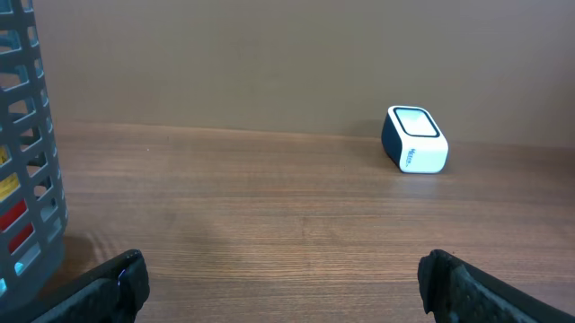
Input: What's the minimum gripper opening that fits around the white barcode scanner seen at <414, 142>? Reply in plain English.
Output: From the image, the width of the white barcode scanner seen at <414, 142> is estimated at 11.4 centimetres.
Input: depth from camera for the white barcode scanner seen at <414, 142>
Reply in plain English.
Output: From the viewpoint of this photo, the white barcode scanner seen at <414, 142> is 50.9 centimetres away.
